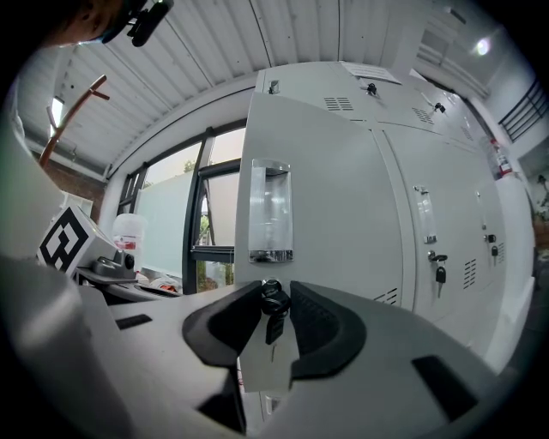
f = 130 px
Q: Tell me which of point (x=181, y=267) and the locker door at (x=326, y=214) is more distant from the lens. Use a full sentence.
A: Of point (x=181, y=267) and the locker door at (x=326, y=214), the one with the larger depth is point (x=181, y=267).
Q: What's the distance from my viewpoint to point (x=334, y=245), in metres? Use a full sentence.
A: Measured from the camera, point (x=334, y=245) is 0.191 metres away.
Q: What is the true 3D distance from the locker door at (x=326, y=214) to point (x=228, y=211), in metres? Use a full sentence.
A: In the real scene, the locker door at (x=326, y=214) and point (x=228, y=211) are separated by 1.166 metres, point to point.
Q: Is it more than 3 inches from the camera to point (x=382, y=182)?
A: Yes.
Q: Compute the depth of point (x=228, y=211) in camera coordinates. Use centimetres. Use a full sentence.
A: In this image, the depth of point (x=228, y=211) is roughly 123.0 centimetres.
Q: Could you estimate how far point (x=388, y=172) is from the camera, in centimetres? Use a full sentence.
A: In this image, the depth of point (x=388, y=172) is roughly 19.2 centimetres.
